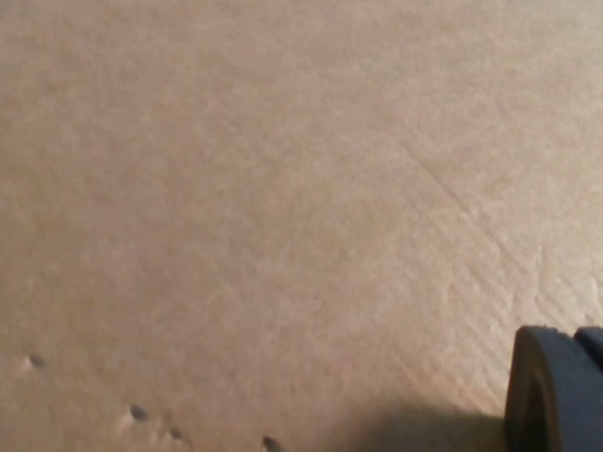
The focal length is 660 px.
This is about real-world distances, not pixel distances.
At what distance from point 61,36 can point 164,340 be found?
0.080 metres

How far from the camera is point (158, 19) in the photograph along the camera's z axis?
0.546 ft

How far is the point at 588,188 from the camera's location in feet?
0.587

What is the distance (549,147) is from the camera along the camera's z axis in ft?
0.606

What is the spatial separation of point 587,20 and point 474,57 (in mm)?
65

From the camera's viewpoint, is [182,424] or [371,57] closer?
[182,424]

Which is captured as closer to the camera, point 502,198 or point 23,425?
point 23,425

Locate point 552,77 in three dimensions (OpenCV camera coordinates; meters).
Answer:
(0.078, -0.046, 0.207)

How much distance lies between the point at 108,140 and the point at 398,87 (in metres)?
0.081

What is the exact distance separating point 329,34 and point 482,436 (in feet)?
0.376

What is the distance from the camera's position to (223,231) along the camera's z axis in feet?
0.431

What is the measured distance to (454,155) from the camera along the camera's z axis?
0.170 m

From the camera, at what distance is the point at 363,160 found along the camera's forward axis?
6.23 inches

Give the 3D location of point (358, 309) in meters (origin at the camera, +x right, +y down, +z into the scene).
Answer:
(0.011, 0.016, 0.130)

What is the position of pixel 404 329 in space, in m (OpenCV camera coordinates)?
(0.020, 0.021, 0.131)

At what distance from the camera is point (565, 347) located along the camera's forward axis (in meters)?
0.106

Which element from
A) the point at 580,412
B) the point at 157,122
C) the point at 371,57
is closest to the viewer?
the point at 580,412

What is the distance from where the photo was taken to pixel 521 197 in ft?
0.551

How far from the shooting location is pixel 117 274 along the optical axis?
11.8 centimetres

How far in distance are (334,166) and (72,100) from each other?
5.8 centimetres

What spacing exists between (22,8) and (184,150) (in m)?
0.053

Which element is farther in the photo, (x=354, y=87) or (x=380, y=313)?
(x=354, y=87)

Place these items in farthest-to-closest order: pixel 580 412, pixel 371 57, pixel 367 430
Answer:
pixel 371 57, pixel 367 430, pixel 580 412
